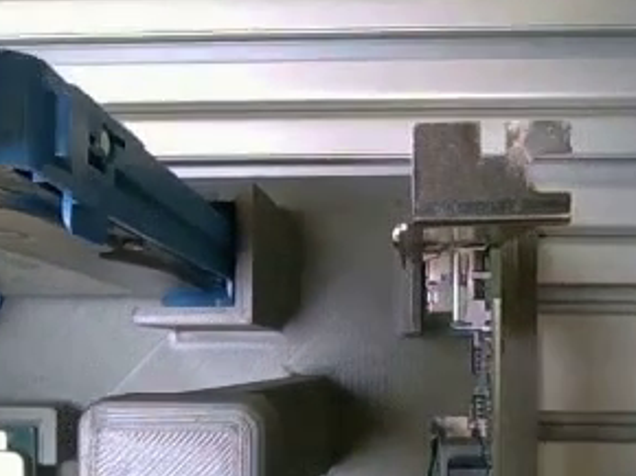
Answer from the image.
### The grey holder at pixel [343, 330] is how far from the camera?
265 millimetres

### Give me the depth of point [321, 180].
273 millimetres

### Is the gap between the camera and point [77, 380] smaller than 100 millimetres?
Nope

### Can you estimate how far point [77, 380] is from the grey holder at pixel [343, 330]?
85 millimetres

### Quick one: depth of point [220, 442]?
123 millimetres

### What's the distance from my viewpoint to point [209, 424]?
124 millimetres

### From where this photo was taken, how far away is point [612, 354]?
258 millimetres

### What's the distance from my viewpoint to point [586, 279]?
263 millimetres

